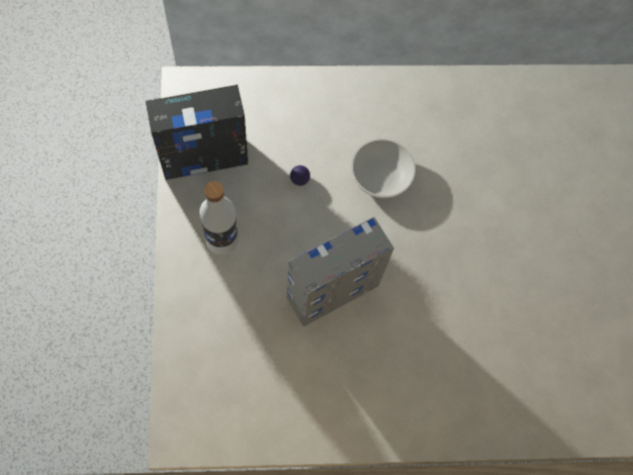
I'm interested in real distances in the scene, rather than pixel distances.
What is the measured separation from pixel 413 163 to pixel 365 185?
0.100m

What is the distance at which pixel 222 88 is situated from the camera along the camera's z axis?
1424 millimetres

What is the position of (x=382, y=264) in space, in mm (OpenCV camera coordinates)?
(110, 45, 1381)

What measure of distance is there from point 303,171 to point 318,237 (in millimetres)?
126

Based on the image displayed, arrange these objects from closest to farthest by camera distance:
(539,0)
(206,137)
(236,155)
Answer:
(206,137) < (236,155) < (539,0)

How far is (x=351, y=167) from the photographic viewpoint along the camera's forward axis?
1556mm

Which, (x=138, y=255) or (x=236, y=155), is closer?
(x=236, y=155)

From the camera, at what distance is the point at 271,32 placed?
1.881 meters

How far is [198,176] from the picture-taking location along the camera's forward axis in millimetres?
1577

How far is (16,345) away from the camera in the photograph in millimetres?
2061

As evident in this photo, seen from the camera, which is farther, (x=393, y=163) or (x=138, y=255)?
(x=138, y=255)

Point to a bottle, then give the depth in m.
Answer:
(219, 220), 1.381 m

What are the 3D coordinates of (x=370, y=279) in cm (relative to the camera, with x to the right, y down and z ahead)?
(9.3, 7.3, 143.2)

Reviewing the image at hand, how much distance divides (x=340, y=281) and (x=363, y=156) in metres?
0.350

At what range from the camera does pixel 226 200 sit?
1.383m

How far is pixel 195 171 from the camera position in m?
1.565

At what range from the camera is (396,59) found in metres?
2.009

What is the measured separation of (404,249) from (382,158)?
18.8cm

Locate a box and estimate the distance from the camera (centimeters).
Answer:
(199, 131), 142.1 centimeters

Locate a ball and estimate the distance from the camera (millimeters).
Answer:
[300, 175], 1547 millimeters
